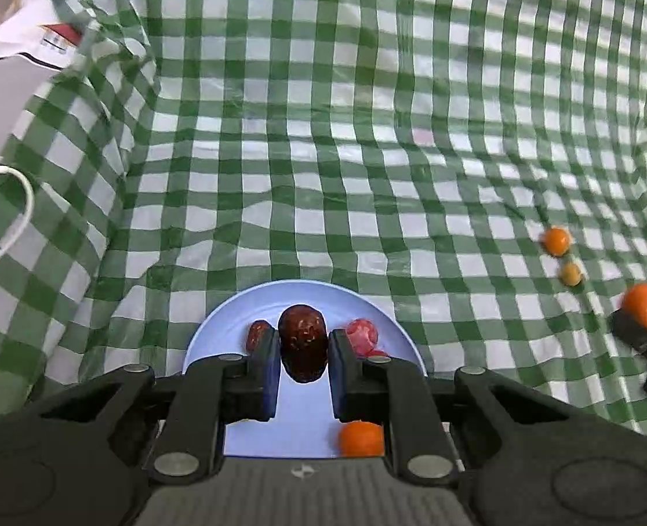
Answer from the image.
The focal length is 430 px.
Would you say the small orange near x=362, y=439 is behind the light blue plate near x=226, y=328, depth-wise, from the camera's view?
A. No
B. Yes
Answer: A. No
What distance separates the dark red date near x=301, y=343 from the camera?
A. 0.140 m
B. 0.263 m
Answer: A. 0.140 m
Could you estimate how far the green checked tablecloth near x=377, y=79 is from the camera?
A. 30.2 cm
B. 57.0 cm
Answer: B. 57.0 cm
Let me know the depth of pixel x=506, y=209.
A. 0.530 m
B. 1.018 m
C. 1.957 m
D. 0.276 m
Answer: A. 0.530 m
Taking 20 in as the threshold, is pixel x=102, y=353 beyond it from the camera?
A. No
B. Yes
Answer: A. No
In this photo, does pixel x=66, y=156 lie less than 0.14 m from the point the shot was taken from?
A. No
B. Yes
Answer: A. No
